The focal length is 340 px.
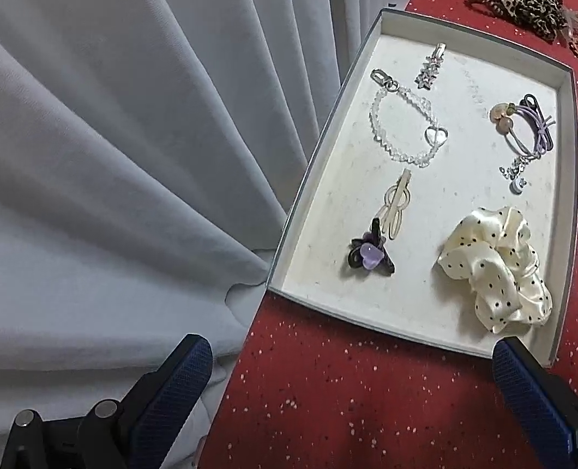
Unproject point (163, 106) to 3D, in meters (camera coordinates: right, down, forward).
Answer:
(-0.135, -0.131, 0.316)

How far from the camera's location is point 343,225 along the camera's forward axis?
0.843ft

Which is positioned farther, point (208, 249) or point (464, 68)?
point (208, 249)

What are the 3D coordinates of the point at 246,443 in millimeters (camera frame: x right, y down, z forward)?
(-41, 165, 231)

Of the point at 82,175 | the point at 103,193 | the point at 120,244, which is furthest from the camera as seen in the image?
the point at 120,244

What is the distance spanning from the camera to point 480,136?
250mm

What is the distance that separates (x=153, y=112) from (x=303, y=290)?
23.8 centimetres

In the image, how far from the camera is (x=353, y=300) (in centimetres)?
24.1

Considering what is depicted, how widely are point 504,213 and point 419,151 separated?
3.69 inches

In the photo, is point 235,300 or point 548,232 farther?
point 235,300

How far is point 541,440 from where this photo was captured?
0.059 m

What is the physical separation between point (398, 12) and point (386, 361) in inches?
12.65

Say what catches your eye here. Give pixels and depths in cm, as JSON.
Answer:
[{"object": "heart", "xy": [436, 135], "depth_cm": 25.7}, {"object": "grey-rimmed white tray", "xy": [569, 173], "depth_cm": 20.7}, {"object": "purple flower clip", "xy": [370, 253], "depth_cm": 22.2}, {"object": "cream dotted scrunchie", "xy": [500, 269], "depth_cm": 17.2}]

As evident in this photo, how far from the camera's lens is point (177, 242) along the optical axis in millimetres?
461

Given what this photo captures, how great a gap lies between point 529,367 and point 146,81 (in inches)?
13.63

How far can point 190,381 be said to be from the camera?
0.098m

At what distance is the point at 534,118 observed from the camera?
0.236 meters

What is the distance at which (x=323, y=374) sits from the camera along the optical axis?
234 mm
